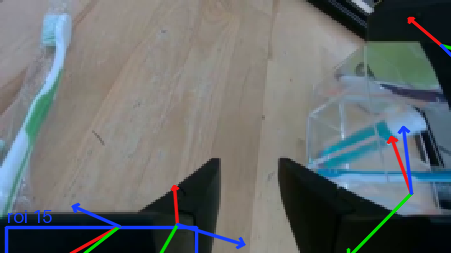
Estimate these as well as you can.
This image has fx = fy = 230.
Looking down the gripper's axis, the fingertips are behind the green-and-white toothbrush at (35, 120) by 40 millimetres.
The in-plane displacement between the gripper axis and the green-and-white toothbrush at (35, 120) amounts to 132 millimetres left and 9 millimetres up.
